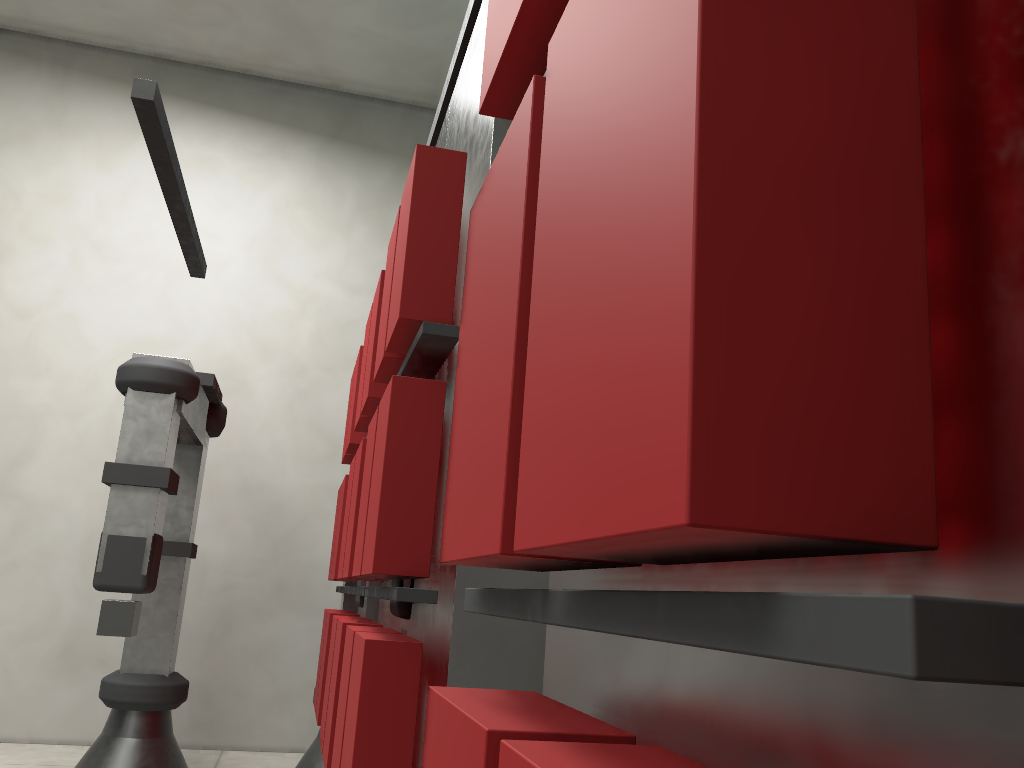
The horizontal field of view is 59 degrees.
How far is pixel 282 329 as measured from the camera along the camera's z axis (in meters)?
5.81

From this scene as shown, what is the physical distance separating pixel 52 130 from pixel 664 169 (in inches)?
245.74

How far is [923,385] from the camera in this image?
1.464 ft

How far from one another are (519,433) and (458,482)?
0.24 metres

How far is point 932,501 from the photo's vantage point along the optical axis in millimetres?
433

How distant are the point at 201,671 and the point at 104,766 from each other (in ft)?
4.04

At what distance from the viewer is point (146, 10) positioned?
5.52m

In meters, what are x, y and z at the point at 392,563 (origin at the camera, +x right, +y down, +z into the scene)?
(-0.269, 0.404, 2.032)

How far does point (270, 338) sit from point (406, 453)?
12.930 feet

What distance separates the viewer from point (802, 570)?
617 mm

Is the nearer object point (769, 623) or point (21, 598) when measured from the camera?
point (769, 623)

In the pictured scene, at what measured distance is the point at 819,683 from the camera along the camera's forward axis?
0.58 meters

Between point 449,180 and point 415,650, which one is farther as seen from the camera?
point 449,180

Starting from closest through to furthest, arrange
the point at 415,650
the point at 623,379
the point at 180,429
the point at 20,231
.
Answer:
the point at 623,379 → the point at 415,650 → the point at 180,429 → the point at 20,231

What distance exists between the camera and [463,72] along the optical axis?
294.3 cm

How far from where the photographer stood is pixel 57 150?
18.786 feet

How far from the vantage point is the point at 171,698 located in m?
4.23

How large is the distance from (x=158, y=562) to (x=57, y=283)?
2.74 meters

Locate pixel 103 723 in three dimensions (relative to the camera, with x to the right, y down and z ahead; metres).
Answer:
(-2.311, 1.920, 5.105)

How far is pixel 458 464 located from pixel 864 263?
645mm

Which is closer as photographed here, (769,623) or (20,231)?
(769,623)

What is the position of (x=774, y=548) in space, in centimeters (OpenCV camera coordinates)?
(14.2, 8.9, 48.8)

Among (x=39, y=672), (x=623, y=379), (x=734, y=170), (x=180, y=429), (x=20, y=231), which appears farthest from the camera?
(x=20, y=231)
